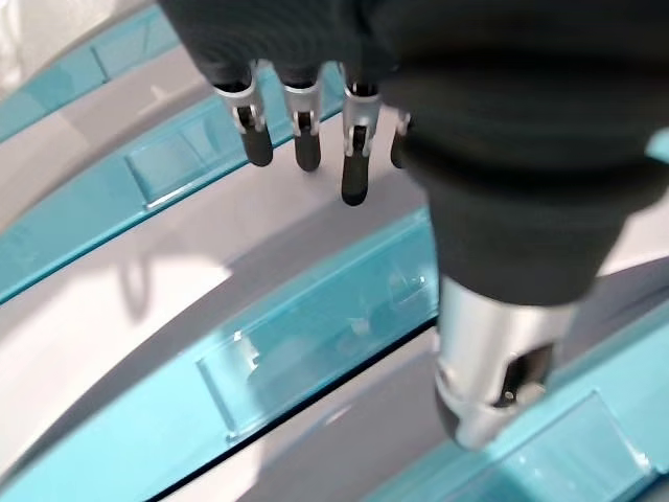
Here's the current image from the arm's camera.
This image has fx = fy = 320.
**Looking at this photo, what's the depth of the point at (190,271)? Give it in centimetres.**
Approx. 17 cm.

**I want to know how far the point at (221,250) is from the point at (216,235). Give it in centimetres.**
Approx. 1 cm.

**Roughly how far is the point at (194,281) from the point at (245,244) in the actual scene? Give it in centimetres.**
Approx. 3 cm.

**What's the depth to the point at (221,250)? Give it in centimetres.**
Approx. 17 cm.

